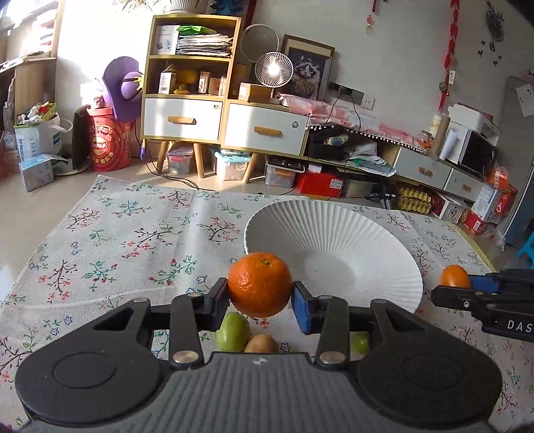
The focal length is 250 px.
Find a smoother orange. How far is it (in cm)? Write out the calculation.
Location: (260, 283)
Opposite edges: (260, 252), (260, 317)
Apparent span = 317 - 252 = 65 px
True span ≈ 3.7 cm
Depth = focal length * true span / apparent span = 250 * 3.7 / 65 = 14.2 cm
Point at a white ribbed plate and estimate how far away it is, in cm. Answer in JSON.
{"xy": [332, 248], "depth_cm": 30.7}
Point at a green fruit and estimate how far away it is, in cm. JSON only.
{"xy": [232, 337], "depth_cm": 17.6}
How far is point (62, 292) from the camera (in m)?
0.18
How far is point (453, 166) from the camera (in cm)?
117.6
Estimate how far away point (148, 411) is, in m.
0.04
